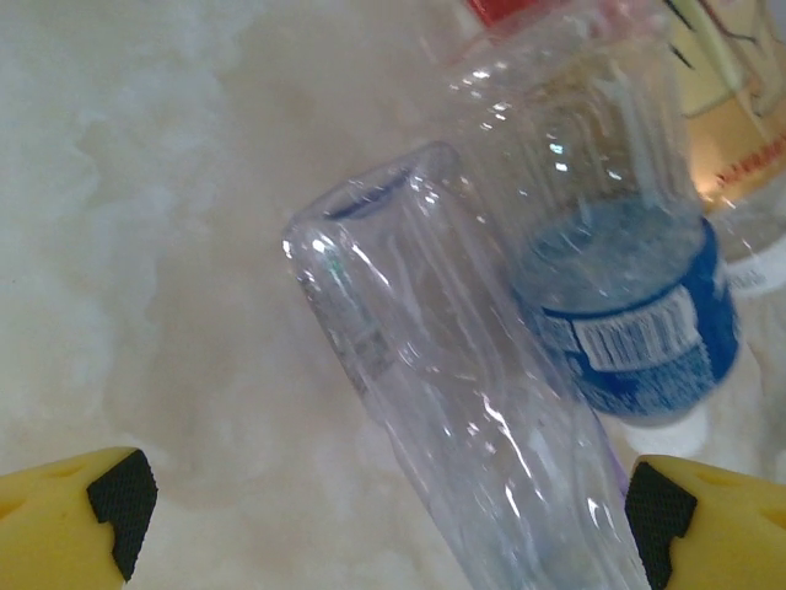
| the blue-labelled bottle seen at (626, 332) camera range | 13 centimeters. |
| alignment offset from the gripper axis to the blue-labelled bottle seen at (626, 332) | Right 6 centimeters and up 1 centimeter. |
